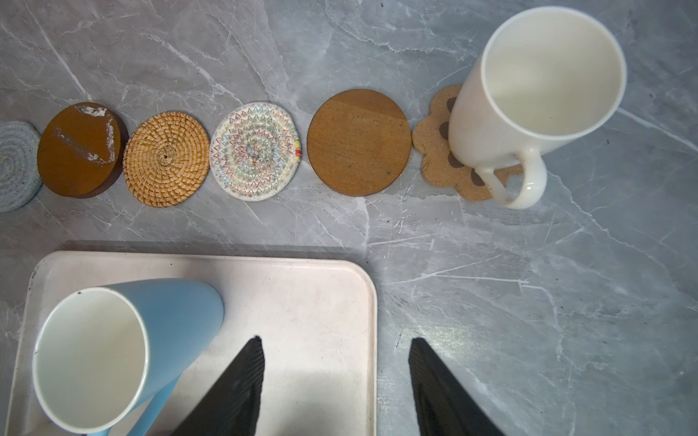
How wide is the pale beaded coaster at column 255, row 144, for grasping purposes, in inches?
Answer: Close to 4.0 inches.
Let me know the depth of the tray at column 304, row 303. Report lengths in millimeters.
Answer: Roughly 249 millimeters.
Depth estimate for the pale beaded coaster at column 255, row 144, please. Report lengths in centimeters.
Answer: It's 27.3 centimeters away.
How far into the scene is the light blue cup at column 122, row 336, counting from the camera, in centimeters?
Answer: Depth: 20.6 centimeters.
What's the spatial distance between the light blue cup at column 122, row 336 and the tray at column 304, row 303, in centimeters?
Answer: Around 15.3 centimeters, point to point.
